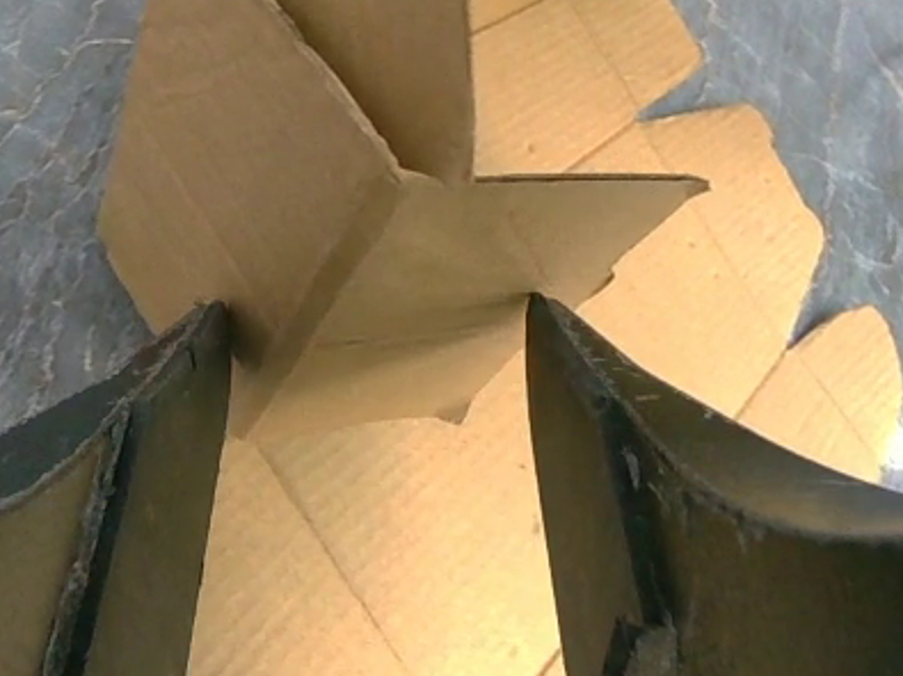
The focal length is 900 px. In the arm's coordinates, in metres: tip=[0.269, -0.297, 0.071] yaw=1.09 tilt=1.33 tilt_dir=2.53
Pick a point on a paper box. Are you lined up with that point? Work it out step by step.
Paper box: at (408, 12)
Where the gripper would land if lowered vertically: (374, 326)
Error right in the image ~ -0.022 m (as if seen from straight overhead; perspective puts the point's pixel right of the landing spot)
Error up in the image ~ 0.018 m
Image right, in the arm's axes = (cos(yaw), sin(yaw)) = (cos(1.09), sin(1.09)) = (0.462, 0.887)
Image up, in the arm's axes = (-sin(yaw), cos(yaw)) = (-0.887, 0.462)
Move = error right * image right + error up * image up = -0.022 * (0.462, 0.887) + 0.018 * (-0.887, 0.462) = (-0.026, -0.011) m
Goal = tip + move = (0.269, -0.297) + (-0.026, -0.011) = (0.243, -0.308) m
Distance to move = sqrt((-0.026)**2 + (-0.011)**2) = 0.028 m
Lined up (within 0.02 m)? 0.028 >= 0.02, so no
